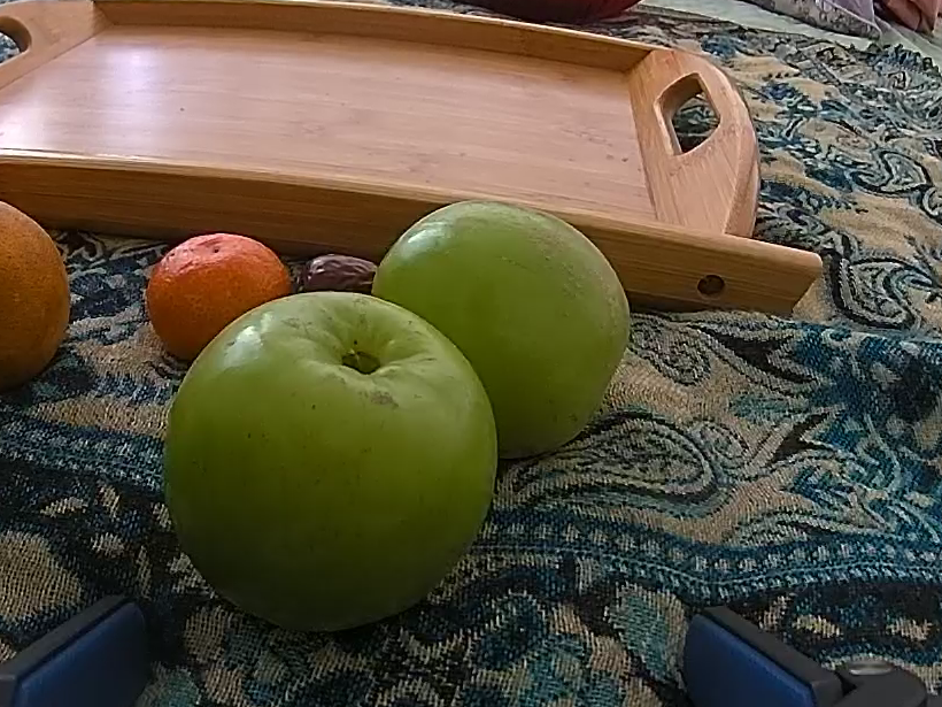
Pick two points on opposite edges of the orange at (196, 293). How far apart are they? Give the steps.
Physical size: about 3.4 cm
Endpoints: (152, 325), (265, 246)
Size in the image = sqrt((265 - 152)^2 + (325 - 246)^2) = 138 px
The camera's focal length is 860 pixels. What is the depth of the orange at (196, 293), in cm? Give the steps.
Distance from the camera = focal length * physical size / size in the image = 860 * 3.4 / 138 = 21.2 cm
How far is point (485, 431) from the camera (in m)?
0.139
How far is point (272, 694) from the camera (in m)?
0.139
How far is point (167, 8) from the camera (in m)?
0.443
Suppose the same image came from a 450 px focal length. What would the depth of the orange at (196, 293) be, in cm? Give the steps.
Distance from the camera = focal length * physical size / size in the image = 450 * 3.4 / 138 = 11.1 cm
